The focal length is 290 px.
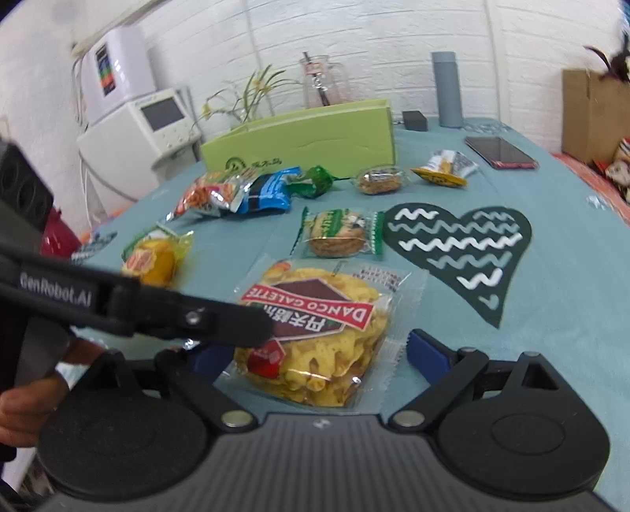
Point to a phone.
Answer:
(500, 152)

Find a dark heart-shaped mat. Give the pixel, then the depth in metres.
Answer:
(461, 252), 0.216 metres

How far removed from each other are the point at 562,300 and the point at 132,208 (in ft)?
2.45

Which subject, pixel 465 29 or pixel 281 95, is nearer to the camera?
pixel 465 29

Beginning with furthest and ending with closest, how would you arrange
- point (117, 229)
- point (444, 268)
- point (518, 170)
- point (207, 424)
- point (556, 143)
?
point (556, 143) > point (117, 229) > point (518, 170) > point (444, 268) > point (207, 424)

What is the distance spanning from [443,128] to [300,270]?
1.860 feet

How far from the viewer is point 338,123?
342 mm

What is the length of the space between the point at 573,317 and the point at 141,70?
1.15 meters

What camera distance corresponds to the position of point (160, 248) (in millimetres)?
254

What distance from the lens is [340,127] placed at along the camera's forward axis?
34.5 centimetres

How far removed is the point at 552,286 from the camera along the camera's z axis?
0.537ft

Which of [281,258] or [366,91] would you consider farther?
[366,91]

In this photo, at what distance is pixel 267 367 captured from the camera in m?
0.14

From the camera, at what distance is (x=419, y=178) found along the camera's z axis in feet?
1.14

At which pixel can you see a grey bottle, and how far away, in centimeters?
(447, 89), 54.0 centimeters

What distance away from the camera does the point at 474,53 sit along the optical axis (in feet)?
1.84

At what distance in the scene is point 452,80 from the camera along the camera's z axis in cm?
52.4

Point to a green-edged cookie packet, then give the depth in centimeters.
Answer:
[339,236], 23.4 centimeters

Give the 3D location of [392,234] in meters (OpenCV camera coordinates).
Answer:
(0.060, -0.025, 0.257)

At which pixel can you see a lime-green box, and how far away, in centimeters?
(303, 140), 36.5 centimeters

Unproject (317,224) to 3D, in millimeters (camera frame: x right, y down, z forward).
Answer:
(-6, -32, 254)

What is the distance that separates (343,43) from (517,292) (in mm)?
785
